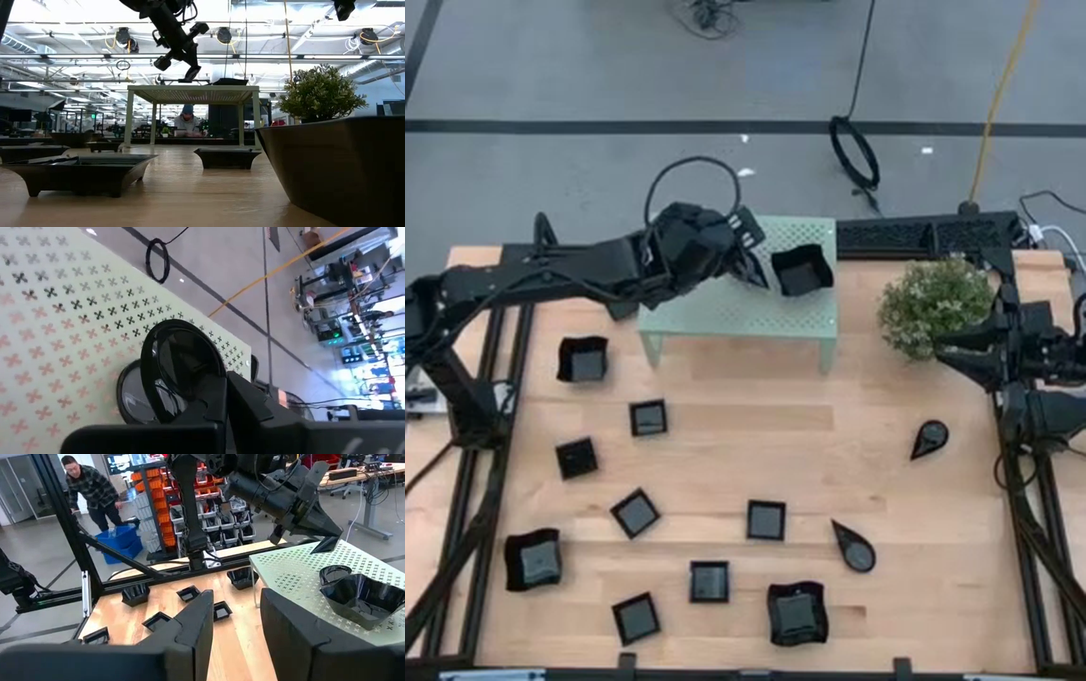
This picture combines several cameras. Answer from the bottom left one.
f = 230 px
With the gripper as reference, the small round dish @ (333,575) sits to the right.
